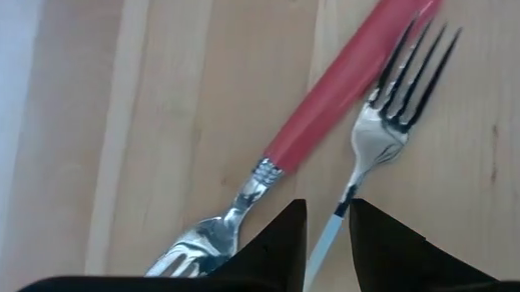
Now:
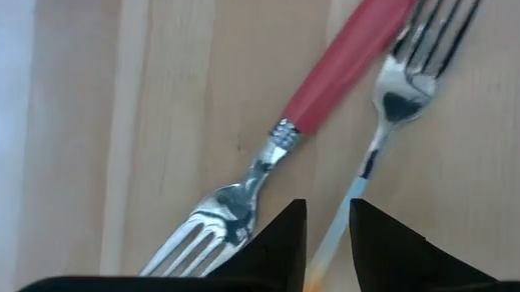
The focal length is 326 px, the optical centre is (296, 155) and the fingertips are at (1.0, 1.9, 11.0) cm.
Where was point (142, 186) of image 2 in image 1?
[127, 216]
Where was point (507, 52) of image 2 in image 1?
[474, 103]
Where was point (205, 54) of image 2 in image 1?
[195, 92]
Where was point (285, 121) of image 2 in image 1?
[266, 160]
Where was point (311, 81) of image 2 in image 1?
[292, 124]
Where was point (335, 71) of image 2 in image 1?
[316, 114]
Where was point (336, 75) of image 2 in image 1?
[316, 118]
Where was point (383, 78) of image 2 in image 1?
[360, 123]
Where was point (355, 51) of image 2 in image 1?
[334, 98]
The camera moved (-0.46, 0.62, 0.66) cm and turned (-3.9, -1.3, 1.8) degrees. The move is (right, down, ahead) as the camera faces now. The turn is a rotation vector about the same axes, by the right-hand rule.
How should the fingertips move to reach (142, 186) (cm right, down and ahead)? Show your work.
Match in image 1: (127, 216)
Lens distortion: small
Corrected for the turn = (127, 216) rotated by (3.9, 1.3, -1.8) degrees = (140, 198)
Shift in y = 198 - 186 = 12 px
Pixels from centre = 198 - 155 = 43 px
Depth = (focal length * move down - pixels from centre * move ahead) / shift = (326 * 0.62 - 43 * 0.66) / 12 = (202.12 - 28.38) / 12 = 173.74 / 12 = 14.5 cm
Right of the camera = (x - centre x) * depth / focal length = (142 - 296) * 14.5 / 326 = -6.8 cm
Down from the camera = (y - centre y) * depth / focal length = (186 - 155) * 14.5 / 326 = 1.4 cm
Offset = (right, down, depth) - fingertips = (-6.8, 1.4, 14.5) - (1.0, 1.9, 11.0) = (-7.8, -0.5, 3.5) cm
Between the fingers? no
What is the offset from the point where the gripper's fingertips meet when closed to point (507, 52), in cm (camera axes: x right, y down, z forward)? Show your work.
Match in image 1: (474, 103)
Lens distortion: small
Corrected for the turn = (474, 103) rotated by (3.9, 1.3, -1.8) degrees = (484, 73)
Shift in x = 484 - 507 = -23 px
Pixels from centre = 484 - 296 = 188 px
Depth = (focal length * move right - pixels from centre * move ahead) / shift = (326 * (-0.46) - 188 * 0.66) / (-23) = (-149.96 - 124.08) / (-23) = -274.04 / (-23) = 11.9 cm
Right of the camera = (x - centre x) * depth / focal length = (507 - 296) * 11.9 / 326 = 7.7 cm
Down from the camera = (y - centre y) * depth / focal length = (52 - 155) * 11.9 / 326 = -3.8 cm
Offset = (right, down, depth) - fingertips = (7.7, -3.8, 11.9) - (1.0, 1.9, 11.0) = (6.7, -5.7, 0.9) cm
Between the fingers? no
